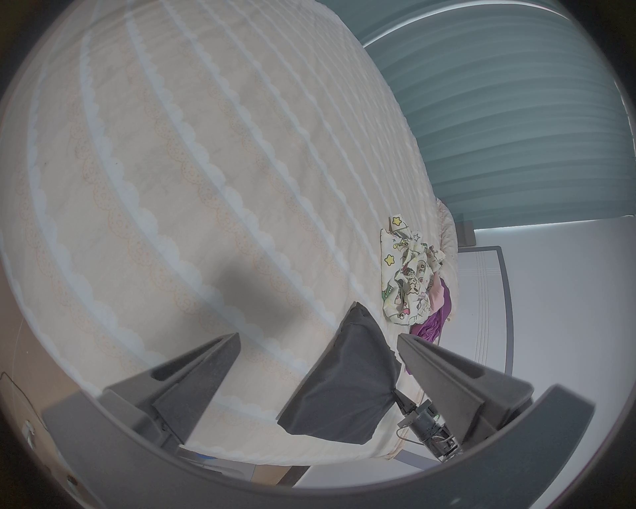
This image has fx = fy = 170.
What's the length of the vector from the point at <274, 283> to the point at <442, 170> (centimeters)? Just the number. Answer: 161.1
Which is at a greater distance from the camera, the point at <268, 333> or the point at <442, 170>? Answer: point at <442, 170>
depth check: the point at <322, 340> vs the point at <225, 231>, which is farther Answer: point at <322, 340>
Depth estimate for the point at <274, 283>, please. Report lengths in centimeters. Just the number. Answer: 18.1
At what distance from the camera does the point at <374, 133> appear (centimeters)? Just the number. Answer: 40.2
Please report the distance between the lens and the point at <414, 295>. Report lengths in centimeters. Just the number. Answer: 33.7
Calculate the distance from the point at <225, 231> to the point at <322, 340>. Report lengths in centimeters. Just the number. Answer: 18.5
